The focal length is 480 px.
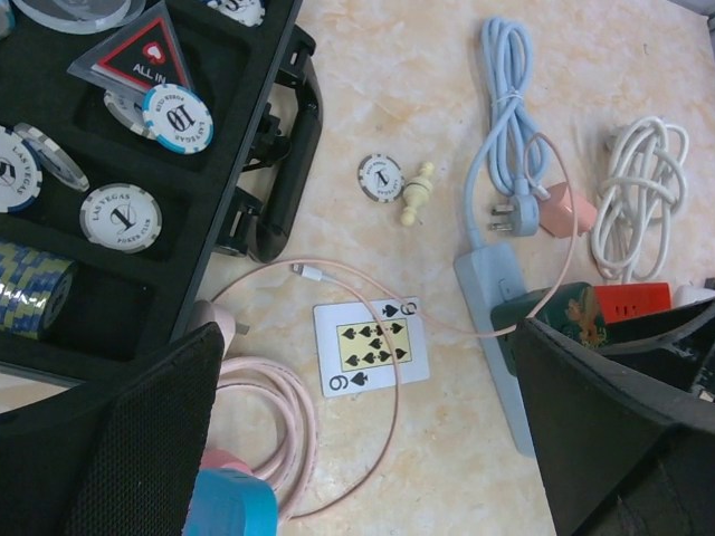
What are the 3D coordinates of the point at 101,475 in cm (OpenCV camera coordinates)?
(-4.3, 3.4, 8.1)

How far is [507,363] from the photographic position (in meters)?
0.362

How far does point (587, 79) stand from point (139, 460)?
0.579m

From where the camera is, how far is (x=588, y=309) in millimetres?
333

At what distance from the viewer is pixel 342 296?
35.0 centimetres

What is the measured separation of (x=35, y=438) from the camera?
6.5cm

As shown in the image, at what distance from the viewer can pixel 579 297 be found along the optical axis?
1.089ft

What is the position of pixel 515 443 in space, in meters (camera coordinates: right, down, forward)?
(0.130, 0.144, 0.390)

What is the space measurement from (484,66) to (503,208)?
14.8 cm

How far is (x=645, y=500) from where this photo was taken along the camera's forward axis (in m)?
0.078

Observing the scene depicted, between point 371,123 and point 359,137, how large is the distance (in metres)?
0.019

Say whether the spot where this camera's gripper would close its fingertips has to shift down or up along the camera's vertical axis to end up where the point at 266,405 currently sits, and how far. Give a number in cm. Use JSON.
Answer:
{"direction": "down", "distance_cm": 7.0}

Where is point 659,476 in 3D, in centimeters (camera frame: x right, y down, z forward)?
(4.7, 3.3, 7.4)

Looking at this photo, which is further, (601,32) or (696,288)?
(601,32)

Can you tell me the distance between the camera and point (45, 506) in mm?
67

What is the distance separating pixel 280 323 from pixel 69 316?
127 mm

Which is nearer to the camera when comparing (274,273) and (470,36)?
(274,273)

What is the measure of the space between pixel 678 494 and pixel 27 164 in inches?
10.79

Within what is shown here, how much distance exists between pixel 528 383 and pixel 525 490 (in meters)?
0.307

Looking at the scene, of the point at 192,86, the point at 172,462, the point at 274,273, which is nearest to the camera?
the point at 172,462

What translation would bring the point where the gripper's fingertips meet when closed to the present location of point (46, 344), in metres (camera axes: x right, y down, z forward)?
(-0.145, 0.015, 0.071)

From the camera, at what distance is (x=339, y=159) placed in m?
0.371

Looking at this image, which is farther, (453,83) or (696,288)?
(696,288)

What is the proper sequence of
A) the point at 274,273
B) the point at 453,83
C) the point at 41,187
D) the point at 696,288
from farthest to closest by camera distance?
the point at 696,288 > the point at 453,83 > the point at 274,273 > the point at 41,187

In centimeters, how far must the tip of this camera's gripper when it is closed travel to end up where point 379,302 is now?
21.3

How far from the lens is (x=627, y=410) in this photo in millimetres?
83

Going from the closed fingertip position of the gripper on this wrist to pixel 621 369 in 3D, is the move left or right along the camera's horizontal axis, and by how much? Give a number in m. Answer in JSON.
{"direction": "right", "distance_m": 0.053}
